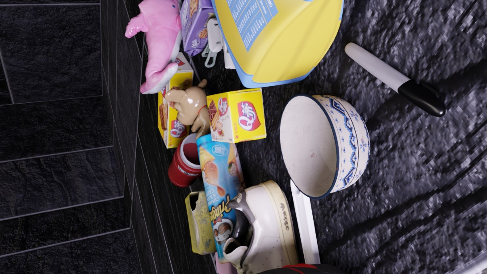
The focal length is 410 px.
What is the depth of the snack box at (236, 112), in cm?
69.3
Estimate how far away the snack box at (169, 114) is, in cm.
106.3
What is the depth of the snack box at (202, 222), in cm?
83.6
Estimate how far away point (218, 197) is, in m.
0.716
